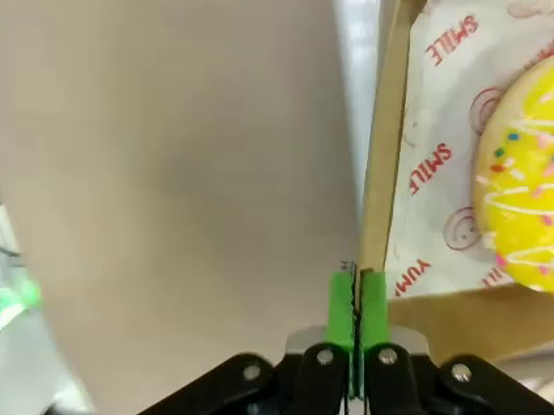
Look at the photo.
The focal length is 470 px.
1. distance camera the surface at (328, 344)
11.1 cm
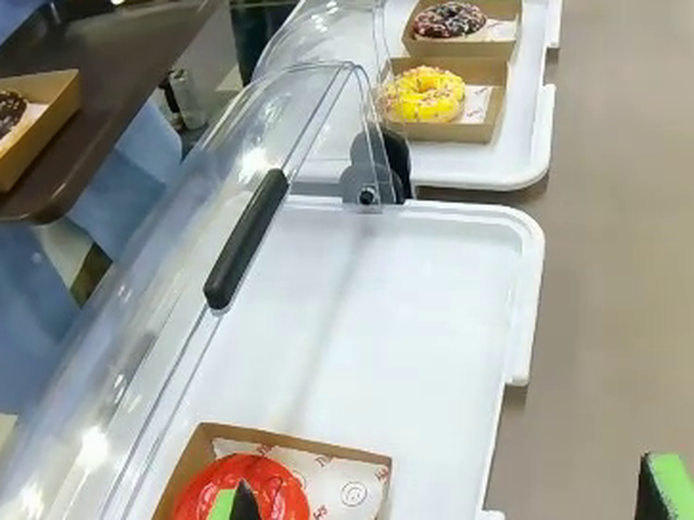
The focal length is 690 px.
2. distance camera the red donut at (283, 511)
41.4 cm
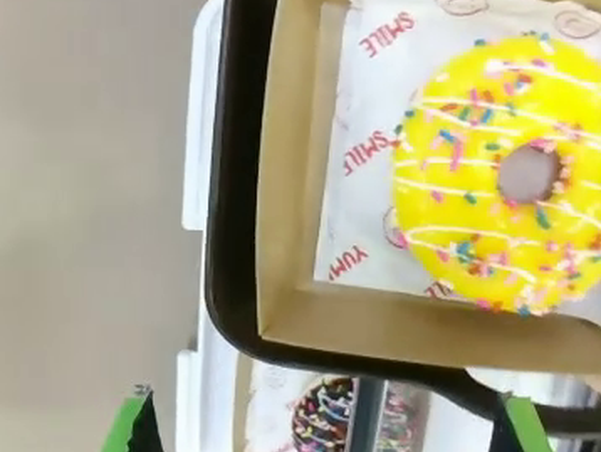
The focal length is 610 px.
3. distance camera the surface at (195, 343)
47.8 cm
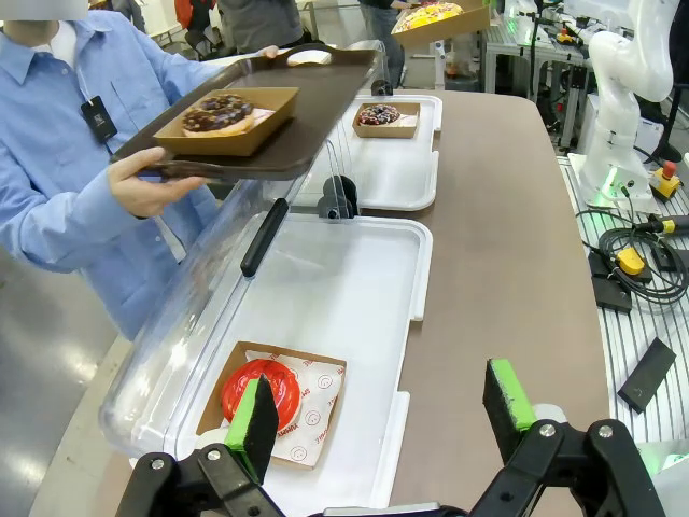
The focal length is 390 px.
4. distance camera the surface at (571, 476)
9.4 cm
